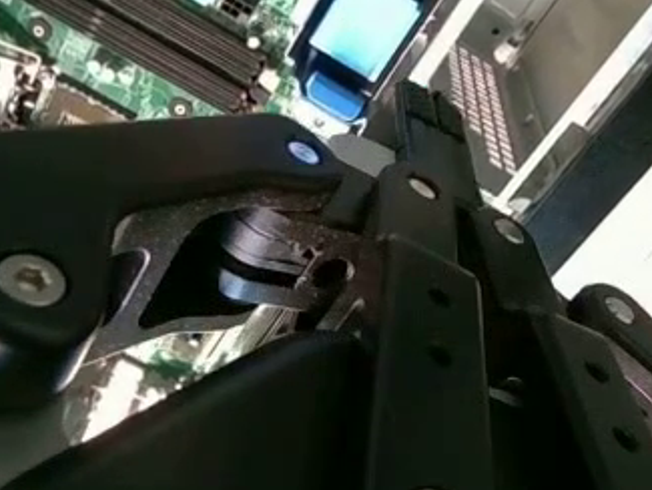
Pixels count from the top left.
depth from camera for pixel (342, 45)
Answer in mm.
about 221 mm
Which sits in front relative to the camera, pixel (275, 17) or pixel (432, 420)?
pixel (432, 420)
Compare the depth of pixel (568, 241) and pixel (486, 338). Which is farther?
pixel (568, 241)
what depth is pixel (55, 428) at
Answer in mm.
about 76 mm
